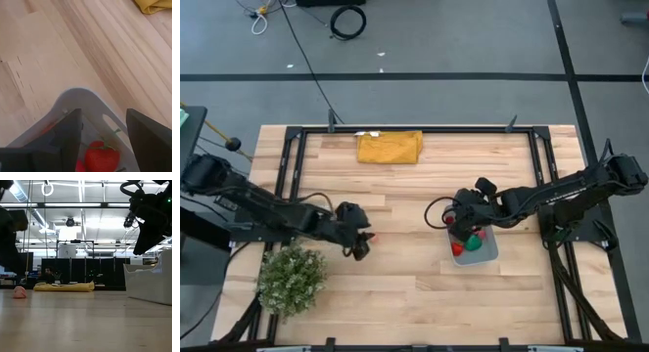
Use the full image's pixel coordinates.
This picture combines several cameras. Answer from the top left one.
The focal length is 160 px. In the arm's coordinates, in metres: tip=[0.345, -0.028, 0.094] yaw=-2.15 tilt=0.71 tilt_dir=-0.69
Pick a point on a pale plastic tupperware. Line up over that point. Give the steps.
Pale plastic tupperware: at (78, 97)
Spot straight below the gripper: (92, 126)
Offset right in the image: about -0.020 m
Offset up in the image: about 0.019 m
Image right, in the arm's axes = (cos(yaw), sin(yaw)) = (cos(-2.15), sin(-2.15)) = (-0.547, -0.837)
Image up, in the arm's axes = (-sin(yaw), cos(yaw)) = (0.837, -0.547)
Move = offset right * image right + offset up * image up = -0.020 * (-0.547, -0.837) + 0.019 * (0.837, -0.547) = (0.027, 0.006) m
New position = tip + move = (0.345, -0.028) + (0.027, 0.006) = (0.372, -0.022) m
Distance to move = sqrt(0.027^2 + 0.006^2) = 0.028 m
Lined up before the move (within 0.02 m)? 0.028 >= 0.02, so no
